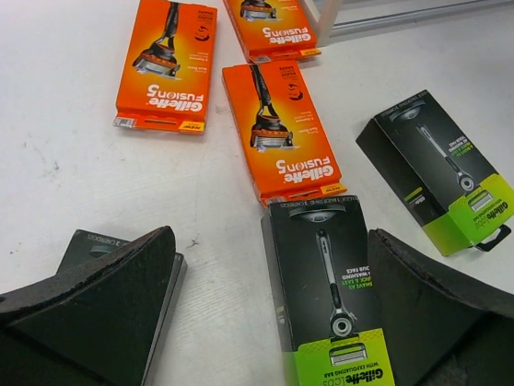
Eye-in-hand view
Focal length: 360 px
If the black-and-lime pack at pixel (461, 202) were pushed directly toward the centre of the photo, which way would it move in the image, left or right? left
Loading items starting from the right side of the image, is the orange razor pack at pixel (271, 23) loaded after or before the black-and-lime pack at pixel (461, 202)? after
